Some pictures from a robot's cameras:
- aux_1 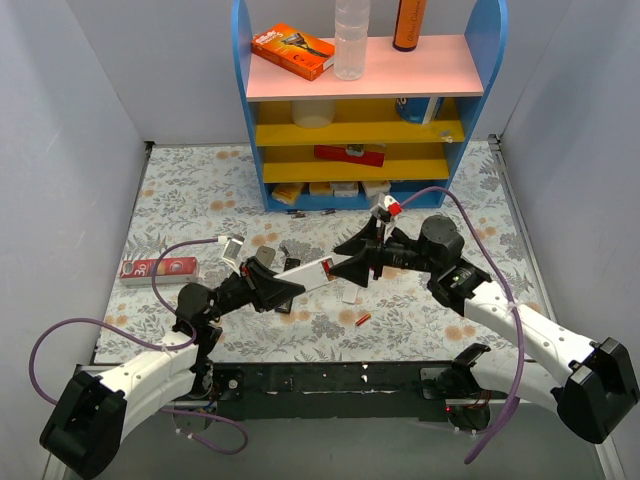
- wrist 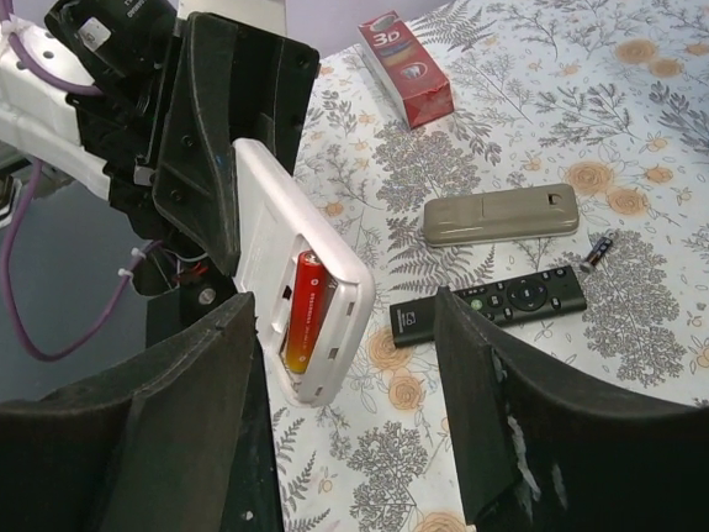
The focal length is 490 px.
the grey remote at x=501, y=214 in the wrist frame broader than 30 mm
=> yes
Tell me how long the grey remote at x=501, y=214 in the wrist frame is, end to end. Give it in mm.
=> 130
